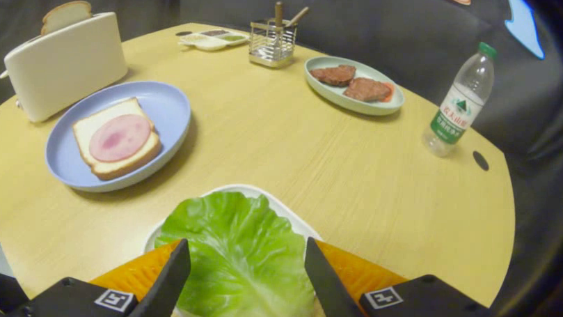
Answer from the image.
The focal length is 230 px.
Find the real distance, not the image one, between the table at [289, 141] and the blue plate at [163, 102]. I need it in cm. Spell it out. nineteen centimetres
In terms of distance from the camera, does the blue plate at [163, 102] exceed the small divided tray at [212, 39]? no
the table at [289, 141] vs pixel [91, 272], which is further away the table at [289, 141]
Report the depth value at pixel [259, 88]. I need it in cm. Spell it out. thirty-nine centimetres
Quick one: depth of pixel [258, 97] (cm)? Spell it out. thirty-seven centimetres
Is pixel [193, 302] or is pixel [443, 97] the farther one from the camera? pixel [443, 97]
